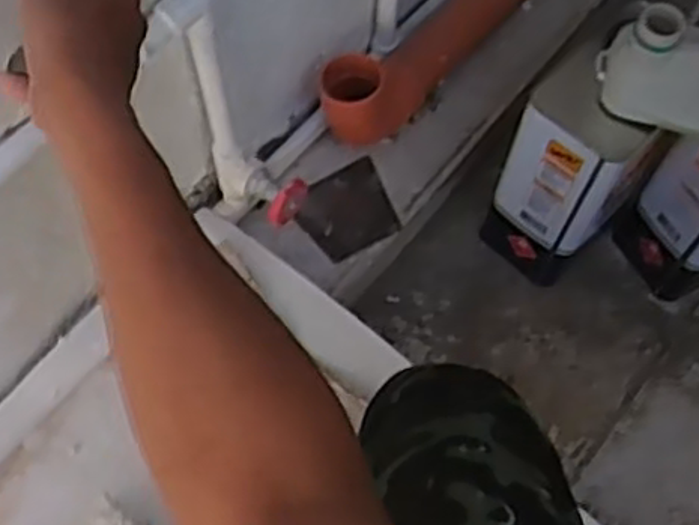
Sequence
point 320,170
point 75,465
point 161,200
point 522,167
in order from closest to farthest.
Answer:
point 161,200 → point 75,465 → point 522,167 → point 320,170

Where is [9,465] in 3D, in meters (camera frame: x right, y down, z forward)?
(-0.297, 0.178, 0.801)

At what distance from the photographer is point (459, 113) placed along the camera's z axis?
3.406ft

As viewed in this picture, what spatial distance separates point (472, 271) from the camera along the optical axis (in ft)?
3.364

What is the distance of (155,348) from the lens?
424mm

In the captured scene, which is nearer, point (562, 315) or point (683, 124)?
point (683, 124)

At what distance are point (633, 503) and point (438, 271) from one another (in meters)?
0.315

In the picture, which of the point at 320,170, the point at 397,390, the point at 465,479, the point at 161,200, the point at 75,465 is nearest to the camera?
the point at 161,200

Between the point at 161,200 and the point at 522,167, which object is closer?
the point at 161,200

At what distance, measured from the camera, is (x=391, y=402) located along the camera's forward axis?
67.1 centimetres

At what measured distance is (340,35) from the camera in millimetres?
950

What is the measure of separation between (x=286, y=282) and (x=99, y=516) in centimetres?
26.7

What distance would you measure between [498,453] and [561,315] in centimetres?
41.8

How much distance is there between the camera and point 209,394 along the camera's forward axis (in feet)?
1.343

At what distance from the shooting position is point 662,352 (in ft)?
3.242

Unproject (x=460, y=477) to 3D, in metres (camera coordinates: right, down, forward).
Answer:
(0.072, 0.139, 0.594)

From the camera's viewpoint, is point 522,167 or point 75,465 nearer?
point 75,465

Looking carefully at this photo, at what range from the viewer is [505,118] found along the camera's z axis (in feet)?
3.399

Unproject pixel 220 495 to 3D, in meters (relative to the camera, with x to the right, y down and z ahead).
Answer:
(-0.057, 0.102, 0.401)

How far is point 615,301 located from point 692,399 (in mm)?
134

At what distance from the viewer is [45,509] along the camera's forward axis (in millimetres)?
765

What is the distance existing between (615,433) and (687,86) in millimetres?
353

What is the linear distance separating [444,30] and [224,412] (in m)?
0.751
